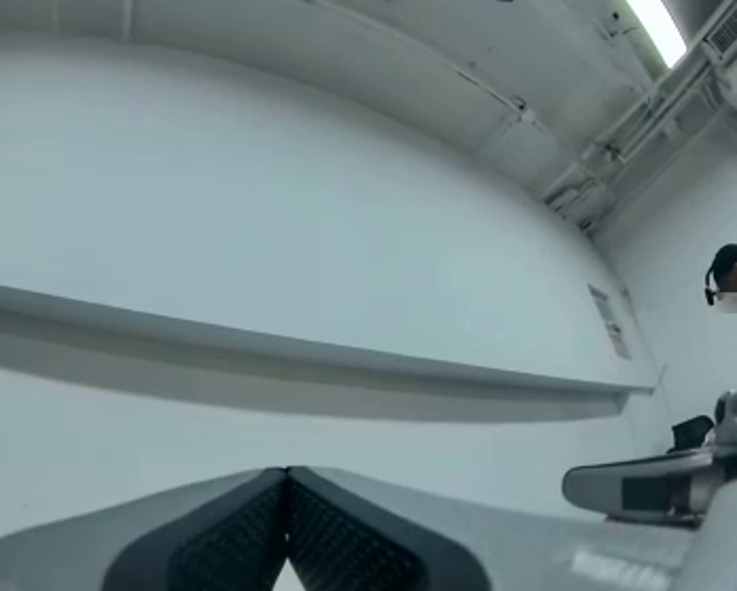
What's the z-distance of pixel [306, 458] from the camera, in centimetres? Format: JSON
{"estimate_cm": 77.1}

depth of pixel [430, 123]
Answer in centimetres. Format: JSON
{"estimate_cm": 198.8}

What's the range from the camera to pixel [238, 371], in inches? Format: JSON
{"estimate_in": 30.9}

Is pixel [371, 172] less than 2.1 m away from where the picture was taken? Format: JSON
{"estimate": true}

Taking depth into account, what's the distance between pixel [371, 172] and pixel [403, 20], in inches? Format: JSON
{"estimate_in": 42.6}

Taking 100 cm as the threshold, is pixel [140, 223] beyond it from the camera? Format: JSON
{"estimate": false}

